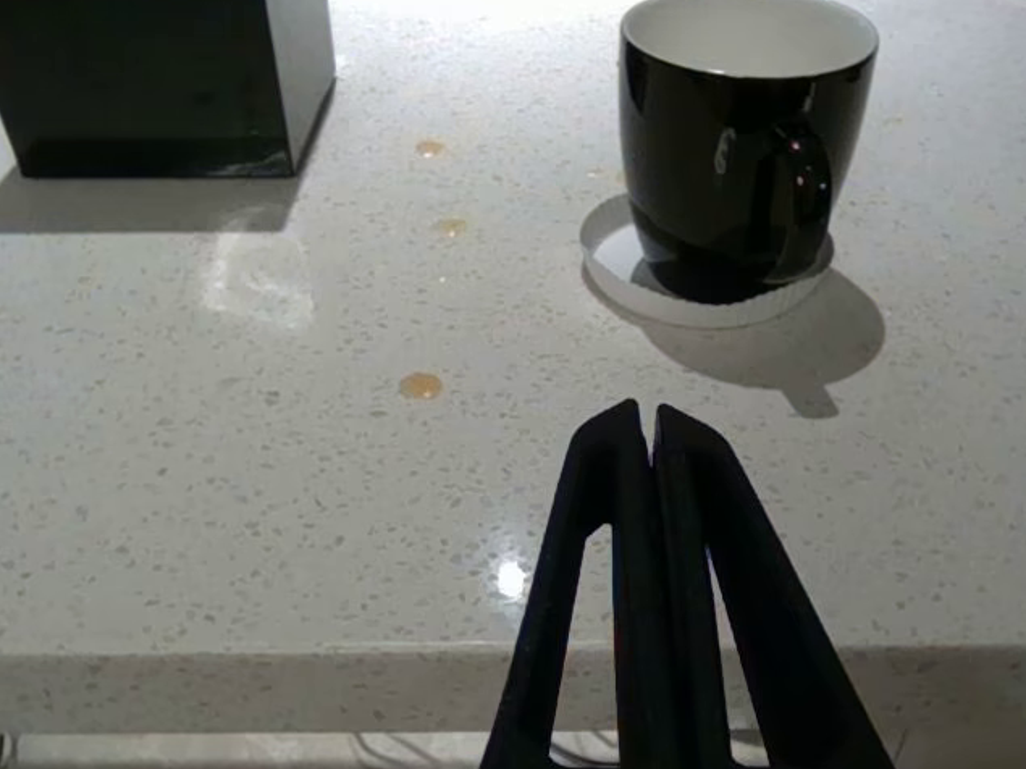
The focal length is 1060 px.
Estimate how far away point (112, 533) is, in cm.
32.5
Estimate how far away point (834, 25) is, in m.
0.382
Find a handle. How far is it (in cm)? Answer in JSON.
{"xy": [803, 157], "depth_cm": 34.7}
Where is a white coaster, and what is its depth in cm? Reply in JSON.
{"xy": [609, 238], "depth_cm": 43.6}
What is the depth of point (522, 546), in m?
0.318
